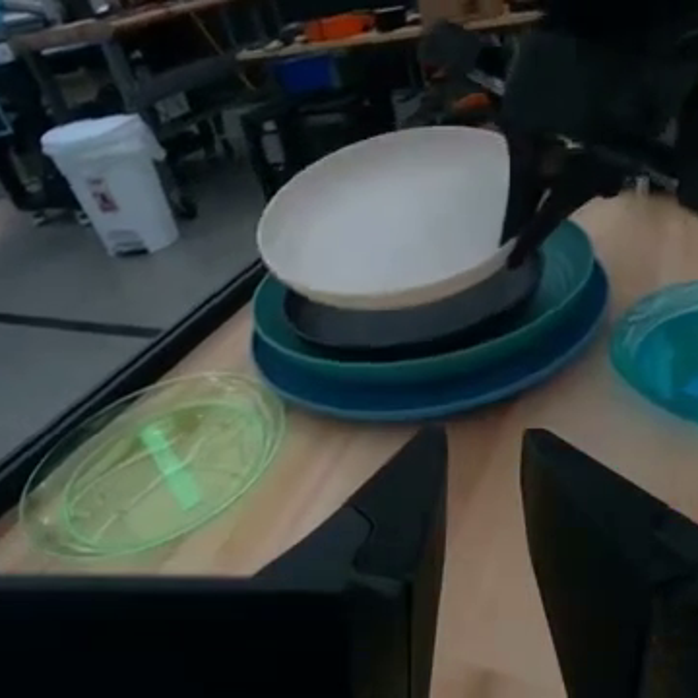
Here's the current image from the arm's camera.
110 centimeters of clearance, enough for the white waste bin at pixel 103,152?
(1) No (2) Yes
2
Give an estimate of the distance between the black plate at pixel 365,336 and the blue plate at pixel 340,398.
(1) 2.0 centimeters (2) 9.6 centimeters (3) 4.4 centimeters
3
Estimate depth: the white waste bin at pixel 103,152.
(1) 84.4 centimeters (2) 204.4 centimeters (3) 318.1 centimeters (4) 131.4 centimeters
3
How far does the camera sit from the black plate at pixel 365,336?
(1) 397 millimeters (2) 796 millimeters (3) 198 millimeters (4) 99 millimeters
1
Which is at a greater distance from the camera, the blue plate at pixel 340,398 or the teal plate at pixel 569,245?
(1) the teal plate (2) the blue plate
1
